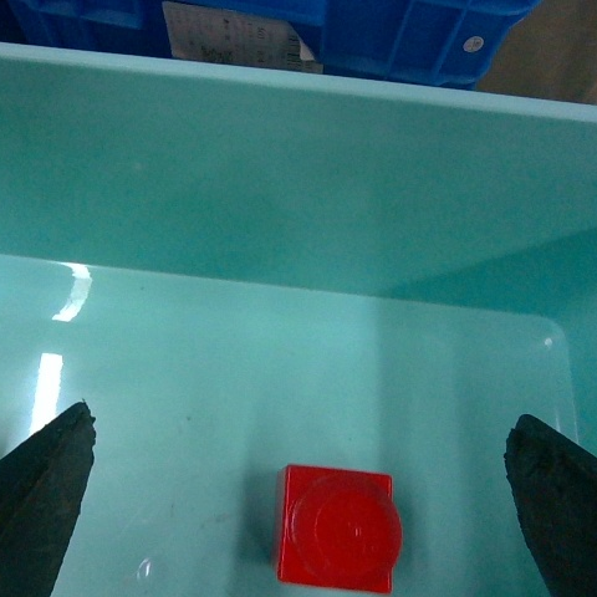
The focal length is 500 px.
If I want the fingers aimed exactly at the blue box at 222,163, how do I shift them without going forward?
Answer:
Shift it 0.020 m to the left and 0.036 m up.
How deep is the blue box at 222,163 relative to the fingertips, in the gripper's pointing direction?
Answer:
0.066 m.
